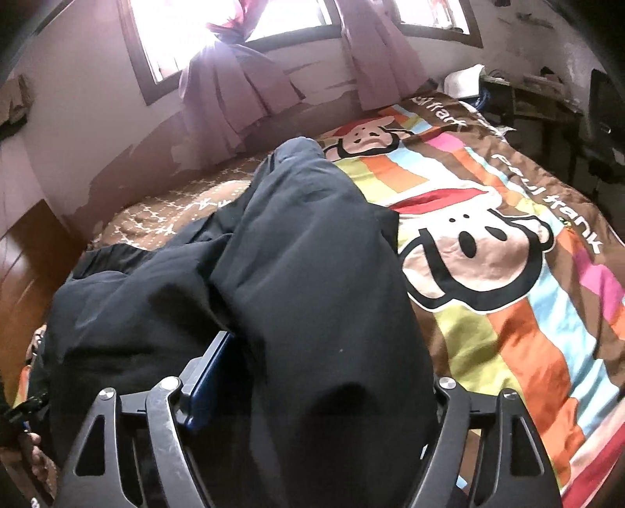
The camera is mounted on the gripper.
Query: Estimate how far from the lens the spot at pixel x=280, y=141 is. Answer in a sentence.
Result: I'd say 88.6 cm.
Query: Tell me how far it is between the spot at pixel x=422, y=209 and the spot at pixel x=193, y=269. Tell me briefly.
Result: approx 39.3 cm
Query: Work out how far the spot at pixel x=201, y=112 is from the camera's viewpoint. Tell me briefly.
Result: Close to 72.1 cm.
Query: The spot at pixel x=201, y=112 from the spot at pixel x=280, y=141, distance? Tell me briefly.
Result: Estimated: 35.5 cm.
